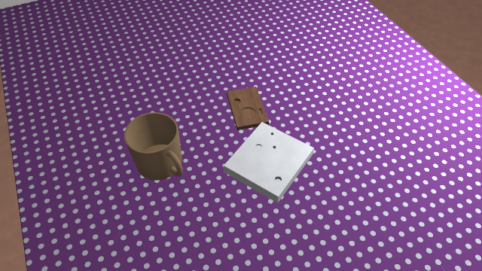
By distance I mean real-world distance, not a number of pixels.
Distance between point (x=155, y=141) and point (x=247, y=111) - 7.7 inches
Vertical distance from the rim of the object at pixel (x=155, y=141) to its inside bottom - 3.3 inches
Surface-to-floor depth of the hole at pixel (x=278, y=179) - 0.3 inches
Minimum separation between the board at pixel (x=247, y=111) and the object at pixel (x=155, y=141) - 4.8 inches
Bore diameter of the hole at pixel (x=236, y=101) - 0.6 inches
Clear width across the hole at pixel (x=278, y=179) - 0.5 inches
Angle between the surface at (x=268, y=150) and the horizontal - 0 degrees
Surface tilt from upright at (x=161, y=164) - 3 degrees
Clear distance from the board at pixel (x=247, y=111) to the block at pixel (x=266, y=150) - 0.3 inches
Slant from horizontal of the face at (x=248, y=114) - 1 degree
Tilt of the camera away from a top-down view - 40 degrees
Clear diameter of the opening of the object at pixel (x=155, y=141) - 3.4 inches
